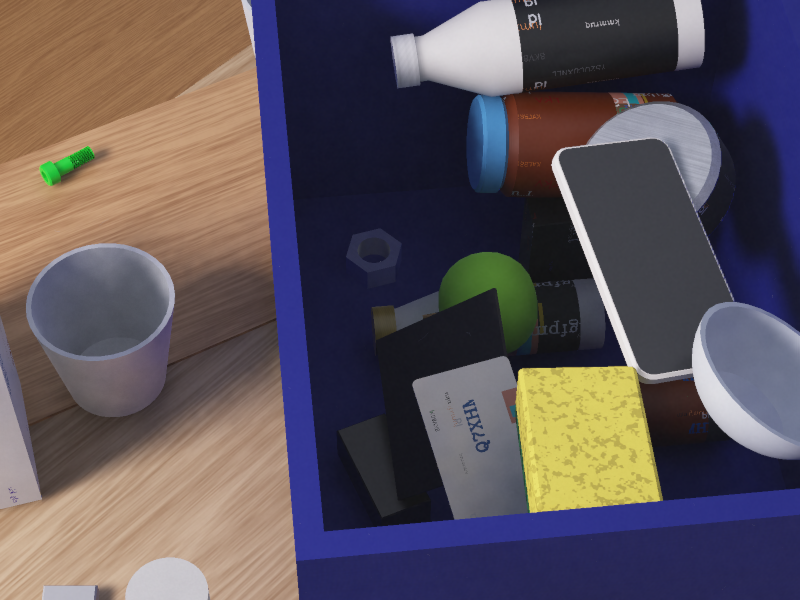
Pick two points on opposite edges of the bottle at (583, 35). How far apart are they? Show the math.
Real size ~ 17.7 cm
Edge pixels: (393, 61), (703, 20)
Apparent size = sqrt((703 - 393)**2 + (61 - 20)**2) = 313 px
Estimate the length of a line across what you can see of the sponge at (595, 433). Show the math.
Real size ~ 6.2 cm
Edge pixels: (519, 441), (648, 429)
Apparent size = sqrt((648 - 519)**2 + (441 - 429)**2) = 130 px
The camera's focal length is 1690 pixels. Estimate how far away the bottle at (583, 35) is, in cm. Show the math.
Distance = focal length * real size / apparent size = 1690 * 17.7 / 313 = 95.6 cm
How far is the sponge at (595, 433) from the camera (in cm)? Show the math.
Distance = focal length * real size / apparent size = 1690 * 6.2 / 130 = 80.6 cm
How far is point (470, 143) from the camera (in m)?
1.01
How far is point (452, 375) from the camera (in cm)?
89.1
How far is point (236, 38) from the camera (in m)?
2.36
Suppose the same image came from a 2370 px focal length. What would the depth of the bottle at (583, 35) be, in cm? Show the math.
Distance = focal length * real size / apparent size = 2370 * 17.7 / 313 = 134.0 cm
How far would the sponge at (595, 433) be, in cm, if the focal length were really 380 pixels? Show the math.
Distance = focal length * real size / apparent size = 380 * 6.2 / 130 = 18.1 cm
